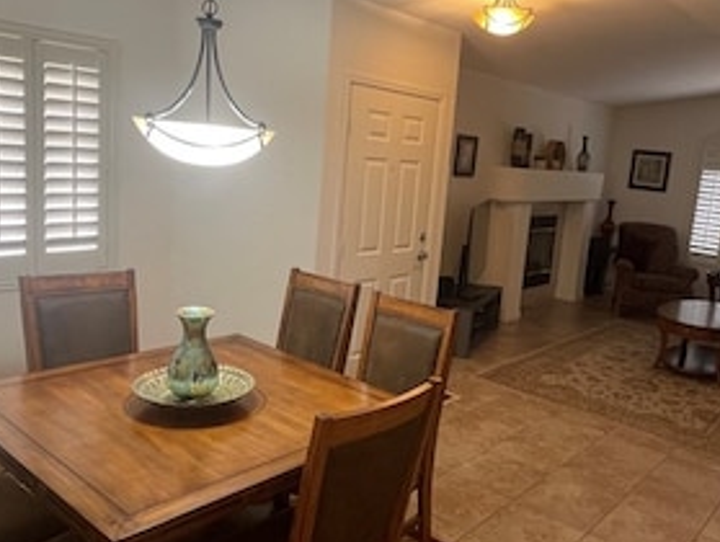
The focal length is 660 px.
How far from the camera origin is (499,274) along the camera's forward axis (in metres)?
6.33

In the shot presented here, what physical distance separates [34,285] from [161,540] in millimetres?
1434

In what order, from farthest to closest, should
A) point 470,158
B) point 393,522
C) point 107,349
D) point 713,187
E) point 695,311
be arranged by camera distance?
point 713,187 > point 470,158 > point 695,311 > point 107,349 > point 393,522

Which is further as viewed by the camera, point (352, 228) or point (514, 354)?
point (514, 354)

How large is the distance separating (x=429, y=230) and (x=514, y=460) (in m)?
1.76

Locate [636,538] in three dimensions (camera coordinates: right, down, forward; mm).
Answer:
(1215, 1155, 2727)

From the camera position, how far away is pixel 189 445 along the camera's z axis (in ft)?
6.34

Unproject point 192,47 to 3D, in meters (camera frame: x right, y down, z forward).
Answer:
(-0.89, -1.25, 3.79)

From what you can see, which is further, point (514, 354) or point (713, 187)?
point (713, 187)

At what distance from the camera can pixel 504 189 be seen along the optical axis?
6.09 metres

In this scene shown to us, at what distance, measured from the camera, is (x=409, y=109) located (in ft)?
13.5

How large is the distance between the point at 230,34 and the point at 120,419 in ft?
8.10

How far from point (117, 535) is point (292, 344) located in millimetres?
1477

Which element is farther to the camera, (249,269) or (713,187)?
(713,187)

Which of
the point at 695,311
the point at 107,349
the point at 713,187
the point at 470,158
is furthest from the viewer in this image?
the point at 713,187

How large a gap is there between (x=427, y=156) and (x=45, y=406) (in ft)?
9.40

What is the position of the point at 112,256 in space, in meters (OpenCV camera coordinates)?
(-1.30, -0.08, 3.75)

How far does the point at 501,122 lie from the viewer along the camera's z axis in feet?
20.8

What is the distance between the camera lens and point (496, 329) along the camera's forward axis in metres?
5.97

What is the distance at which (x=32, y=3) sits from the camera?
3208mm

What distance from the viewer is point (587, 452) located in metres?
3.50

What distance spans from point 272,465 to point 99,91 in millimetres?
2468

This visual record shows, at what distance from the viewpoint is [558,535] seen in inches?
108
